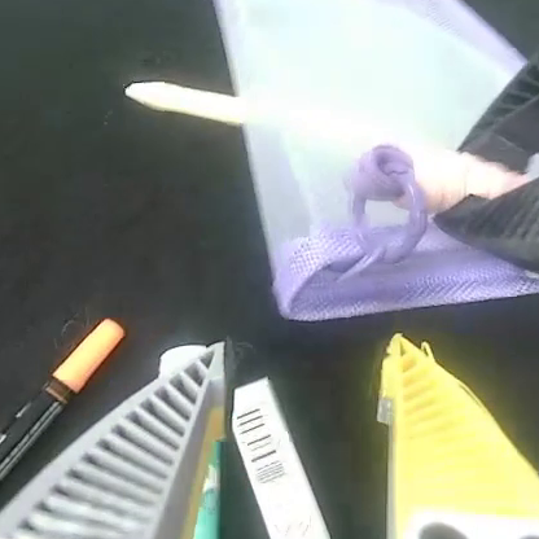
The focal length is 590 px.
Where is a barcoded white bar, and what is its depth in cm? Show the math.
Pixel: (288, 505)
Edges: (253, 490), (304, 472)
Size in pixels = sqrt((304 - 253)**2 + (490 - 472)**2) = 54 px
Real size ~ 1.6 cm
Distance from the camera = focal length * real size / size in pixels = 590 * 1.6 / 54 = 17.5 cm
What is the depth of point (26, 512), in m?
0.080
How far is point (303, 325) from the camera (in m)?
0.222
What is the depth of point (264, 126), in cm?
27.1
